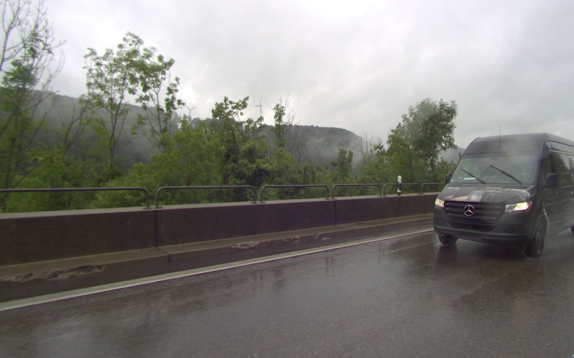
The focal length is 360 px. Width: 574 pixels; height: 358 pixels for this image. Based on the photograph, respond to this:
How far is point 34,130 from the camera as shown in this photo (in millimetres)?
16541

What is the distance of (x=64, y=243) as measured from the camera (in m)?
5.93

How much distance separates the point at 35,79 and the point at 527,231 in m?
18.7

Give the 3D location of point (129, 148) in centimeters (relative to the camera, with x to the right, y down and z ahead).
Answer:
(-857, -159, 1983)

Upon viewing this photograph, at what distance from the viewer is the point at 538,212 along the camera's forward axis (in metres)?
6.63

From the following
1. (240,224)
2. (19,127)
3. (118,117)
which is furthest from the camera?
(118,117)

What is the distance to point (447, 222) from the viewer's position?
7584mm

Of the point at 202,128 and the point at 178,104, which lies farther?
the point at 178,104

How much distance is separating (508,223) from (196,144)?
901 centimetres

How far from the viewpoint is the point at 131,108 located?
1877cm

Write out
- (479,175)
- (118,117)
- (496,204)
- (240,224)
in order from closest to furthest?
(496,204), (240,224), (479,175), (118,117)

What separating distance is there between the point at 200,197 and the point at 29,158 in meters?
7.14

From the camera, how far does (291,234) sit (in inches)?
330

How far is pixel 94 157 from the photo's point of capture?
18.4 m

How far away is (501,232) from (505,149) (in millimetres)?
2154

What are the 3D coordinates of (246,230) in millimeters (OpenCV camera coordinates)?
(-911, 1118, 8173)

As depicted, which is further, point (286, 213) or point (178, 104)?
point (178, 104)

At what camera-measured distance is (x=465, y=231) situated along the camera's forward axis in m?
7.16

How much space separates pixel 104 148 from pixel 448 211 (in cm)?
1623

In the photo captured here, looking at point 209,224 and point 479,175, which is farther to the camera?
point 479,175

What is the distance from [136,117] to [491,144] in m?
19.1

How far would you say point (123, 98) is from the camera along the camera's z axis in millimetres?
19118

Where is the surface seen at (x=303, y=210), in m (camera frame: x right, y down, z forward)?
(0.43, 0.79, 9.26)
